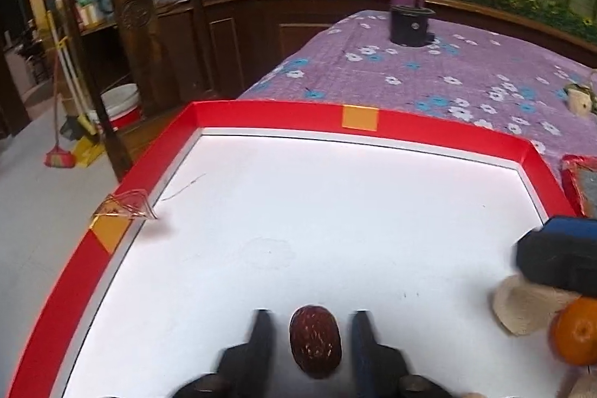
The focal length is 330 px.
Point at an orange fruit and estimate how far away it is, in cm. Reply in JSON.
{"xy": [585, 327], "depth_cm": 11.0}
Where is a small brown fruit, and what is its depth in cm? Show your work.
Position in the image: (315, 337)
Opposite edges: (310, 305), (319, 379)
Size in the image = √((319 − 310)² + (379 − 305)²) = 75 px
Physical size ≈ 2.8 cm
Depth = focal length × physical size ÷ size in the image = 330 × 2.8 ÷ 75 = 12.3 cm
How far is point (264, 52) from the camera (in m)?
1.31
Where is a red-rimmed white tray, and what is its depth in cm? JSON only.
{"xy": [393, 214], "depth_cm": 18.4}
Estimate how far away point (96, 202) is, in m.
1.42
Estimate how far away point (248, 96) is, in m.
0.30
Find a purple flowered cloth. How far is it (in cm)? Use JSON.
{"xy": [474, 77], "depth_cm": 35.6}
